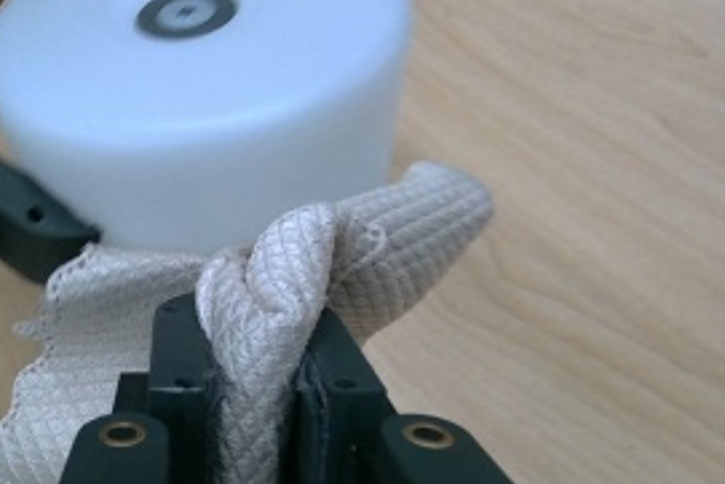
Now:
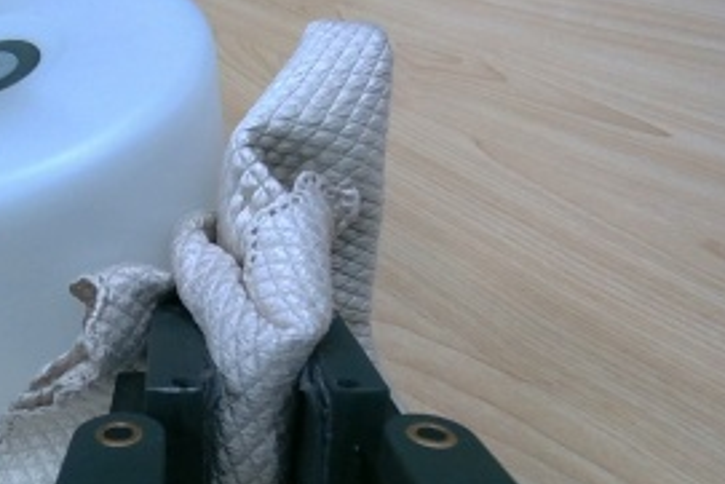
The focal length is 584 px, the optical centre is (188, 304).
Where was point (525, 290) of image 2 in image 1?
[703, 281]
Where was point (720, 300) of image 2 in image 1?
out of view
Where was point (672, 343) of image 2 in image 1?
out of view
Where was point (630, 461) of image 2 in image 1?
out of view
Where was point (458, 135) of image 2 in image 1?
[642, 111]
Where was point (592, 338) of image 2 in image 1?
out of view
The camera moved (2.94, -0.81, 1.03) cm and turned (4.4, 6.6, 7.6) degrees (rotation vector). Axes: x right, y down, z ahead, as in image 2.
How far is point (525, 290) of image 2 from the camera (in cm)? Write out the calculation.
Same point in image 1: (703, 281)
Lens distortion: small
Corrected for the turn = (703, 281) rotated by (-4.4, -6.6, -7.6) degrees = (589, 268)
Shift in x = 589 - 525 = 64 px
Pixels from centre = 589 - 188 = 401 px
Depth = (focal length · move right - pixels from centre · move ahead) / shift = (584 · 2.94 - 401 · 1.03) / 64 = (1716.96 - 413.03) / 64 = 1303.93 / 64 = 20.4 cm
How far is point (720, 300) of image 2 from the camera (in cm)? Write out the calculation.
Same point in image 1: out of view, so can't triangulate
Depth ≈ 18.9 cm
